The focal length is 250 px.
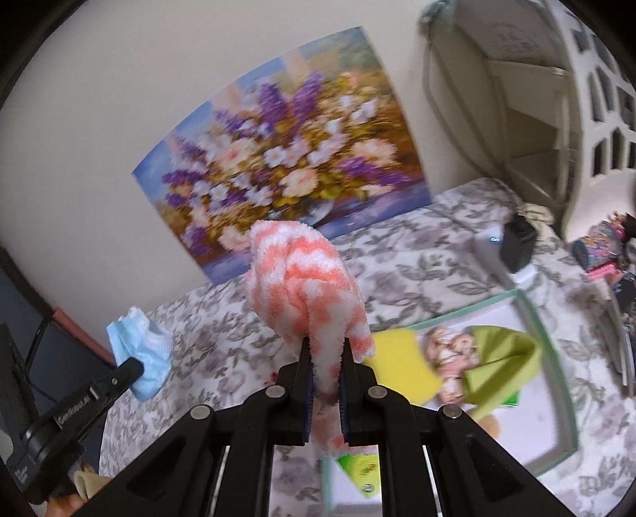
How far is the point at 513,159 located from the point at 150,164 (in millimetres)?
888

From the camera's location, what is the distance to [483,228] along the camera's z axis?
1.199 ft

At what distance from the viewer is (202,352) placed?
0.486 m

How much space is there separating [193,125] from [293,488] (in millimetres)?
650

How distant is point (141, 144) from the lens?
38.7cm

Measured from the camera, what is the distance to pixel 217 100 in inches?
13.58

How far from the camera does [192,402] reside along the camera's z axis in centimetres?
40.3

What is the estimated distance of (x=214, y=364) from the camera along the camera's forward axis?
17.55 inches

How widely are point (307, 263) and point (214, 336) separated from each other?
0.464 meters

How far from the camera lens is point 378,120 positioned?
1.218 ft

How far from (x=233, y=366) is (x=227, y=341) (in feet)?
0.202

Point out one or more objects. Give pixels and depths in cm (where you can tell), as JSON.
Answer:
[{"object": "yellow sponge", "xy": [401, 366], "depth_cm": 23.8}, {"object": "shallow green-rimmed tray", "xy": [553, 360]}, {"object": "folded green cloth", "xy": [505, 366], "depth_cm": 20.0}, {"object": "coral-and-white fleecy cloth", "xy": [302, 286], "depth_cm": 11.7}]

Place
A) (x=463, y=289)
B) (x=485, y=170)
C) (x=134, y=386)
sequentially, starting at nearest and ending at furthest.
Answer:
(x=134, y=386), (x=463, y=289), (x=485, y=170)

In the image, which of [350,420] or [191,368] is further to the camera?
[191,368]

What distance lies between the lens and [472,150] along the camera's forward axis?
1.408 feet

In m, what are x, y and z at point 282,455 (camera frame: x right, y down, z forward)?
(-0.055, 0.246, 0.274)

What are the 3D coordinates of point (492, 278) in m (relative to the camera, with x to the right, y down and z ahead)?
(0.259, -0.002, 0.306)
